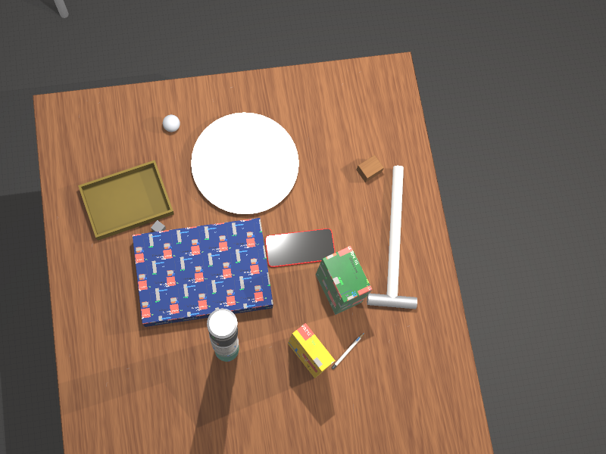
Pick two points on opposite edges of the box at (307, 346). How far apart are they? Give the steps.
Physical size ≈ 9.7 cm
Edge pixels: (295, 331), (325, 369)
Size in the image = √((325 - 295)² + (369 - 331)²) = 48 px
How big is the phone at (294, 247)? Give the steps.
Physical size ≈ 15.4 cm
Edge pixels: (267, 251), (334, 243)
Size in the image = √((334 - 267)² + (251 - 243)²) = 67 px
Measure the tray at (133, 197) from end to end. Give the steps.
Physical size ≈ 18.0 cm
Edge pixels: (87, 213), (163, 187)
Size in the image = √((163 - 87)² + (213 - 187)²) = 80 px
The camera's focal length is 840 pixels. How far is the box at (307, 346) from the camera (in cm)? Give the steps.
Depth = focal length · physical size / size in the image = 840 · 9.7 / 48 = 169.7 cm
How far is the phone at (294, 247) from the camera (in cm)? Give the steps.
Depth = focal length · physical size / size in the image = 840 · 15.4 / 67 = 193.1 cm
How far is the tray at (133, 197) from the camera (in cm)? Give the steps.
Depth = focal length · physical size / size in the image = 840 · 18.0 / 80 = 189.0 cm
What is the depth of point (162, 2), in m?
2.896
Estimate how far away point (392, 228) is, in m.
1.932
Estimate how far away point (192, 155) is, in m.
1.947
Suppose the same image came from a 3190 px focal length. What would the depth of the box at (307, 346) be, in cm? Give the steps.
Depth = focal length · physical size / size in the image = 3190 · 9.7 / 48 = 644.6 cm
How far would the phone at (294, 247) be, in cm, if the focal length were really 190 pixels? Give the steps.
Depth = focal length · physical size / size in the image = 190 · 15.4 / 67 = 43.7 cm
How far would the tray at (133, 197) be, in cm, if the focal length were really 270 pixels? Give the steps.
Depth = focal length · physical size / size in the image = 270 · 18.0 / 80 = 60.8 cm
